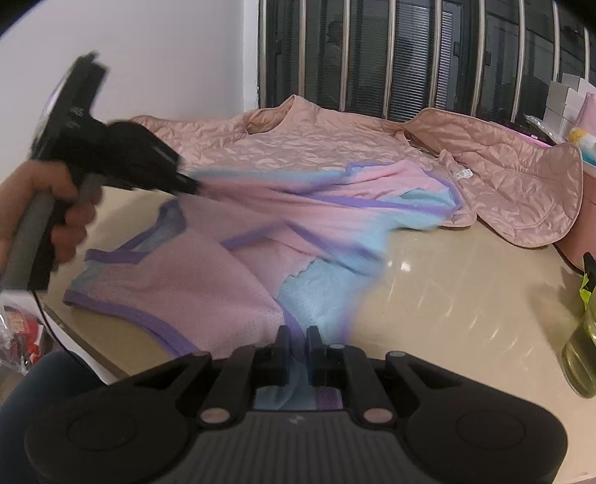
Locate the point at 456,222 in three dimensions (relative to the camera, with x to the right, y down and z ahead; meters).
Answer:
(0.190, -0.056, 0.297)

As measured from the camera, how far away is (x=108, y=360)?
0.506ft

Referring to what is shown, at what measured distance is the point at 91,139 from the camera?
5.98 inches

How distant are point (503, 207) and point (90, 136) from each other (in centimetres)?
53.4

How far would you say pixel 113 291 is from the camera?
0.585 feet

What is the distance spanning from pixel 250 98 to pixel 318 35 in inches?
14.50

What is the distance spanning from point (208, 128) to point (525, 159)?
30.65 inches

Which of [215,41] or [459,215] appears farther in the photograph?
[215,41]

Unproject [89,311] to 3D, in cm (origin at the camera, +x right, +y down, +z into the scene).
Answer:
(-17.7, 3.6, 18.2)

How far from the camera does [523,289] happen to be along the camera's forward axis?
0.22 m

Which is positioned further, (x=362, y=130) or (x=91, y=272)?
(x=362, y=130)

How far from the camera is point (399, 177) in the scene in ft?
1.26

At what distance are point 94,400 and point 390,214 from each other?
299mm

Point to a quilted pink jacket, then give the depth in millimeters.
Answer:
[335,149], 540 millimeters

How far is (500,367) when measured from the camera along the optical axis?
0.15 meters

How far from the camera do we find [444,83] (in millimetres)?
634

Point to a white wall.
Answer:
(167, 56)

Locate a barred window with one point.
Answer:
(409, 56)

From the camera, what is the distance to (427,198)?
1.049ft

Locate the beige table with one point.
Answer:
(465, 283)

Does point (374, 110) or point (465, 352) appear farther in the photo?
point (374, 110)
